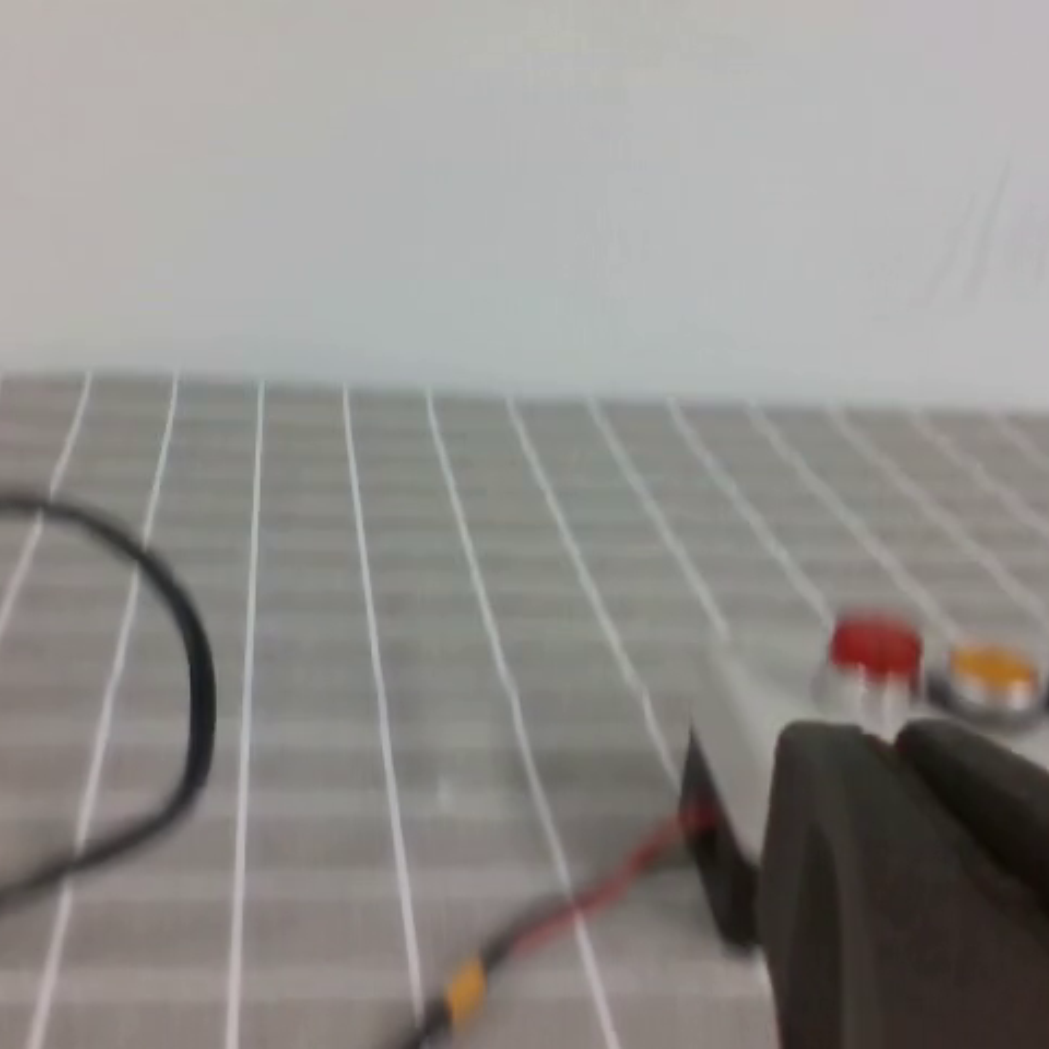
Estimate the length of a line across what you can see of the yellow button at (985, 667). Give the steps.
True span ≈ 2.2 cm
Edge pixels: (951, 667), (1034, 667)
Span in the image = 1034 − 951 = 83 px
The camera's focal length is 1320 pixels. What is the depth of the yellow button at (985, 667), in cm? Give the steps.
Depth = focal length × true span / span in the image = 1320 × 2.2 / 83 = 35.0 cm
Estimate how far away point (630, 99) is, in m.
0.698
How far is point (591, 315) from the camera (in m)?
0.763
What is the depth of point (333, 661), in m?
0.508
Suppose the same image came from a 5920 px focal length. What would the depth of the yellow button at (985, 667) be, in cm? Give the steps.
Depth = focal length × true span / span in the image = 5920 × 2.2 / 83 = 156.9 cm
